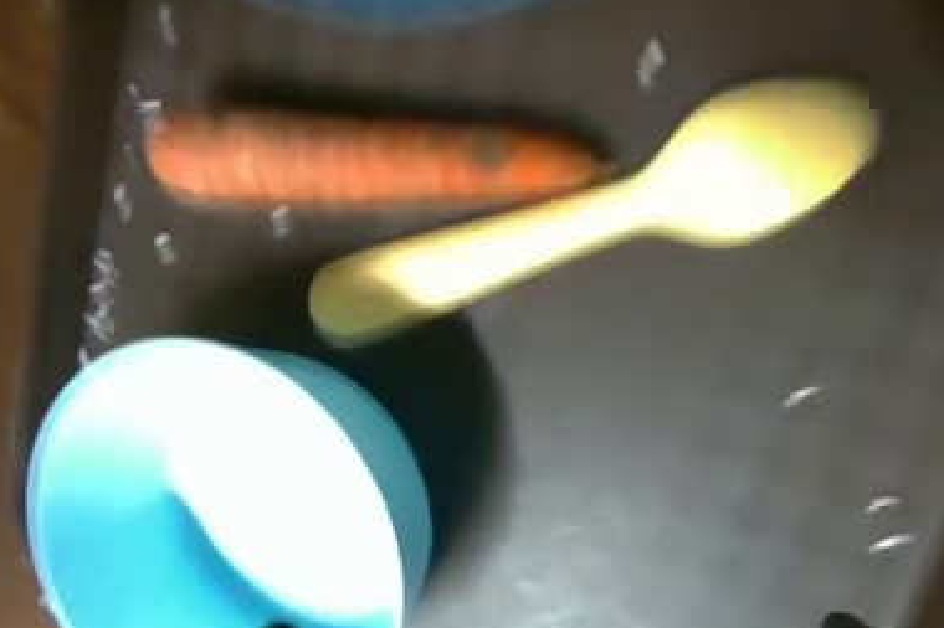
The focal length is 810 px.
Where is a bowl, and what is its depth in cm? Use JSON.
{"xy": [217, 534], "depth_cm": 27.1}
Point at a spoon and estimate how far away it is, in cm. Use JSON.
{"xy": [602, 212], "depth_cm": 21.0}
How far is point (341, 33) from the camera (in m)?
0.23
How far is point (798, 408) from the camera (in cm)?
21.3
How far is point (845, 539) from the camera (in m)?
0.22
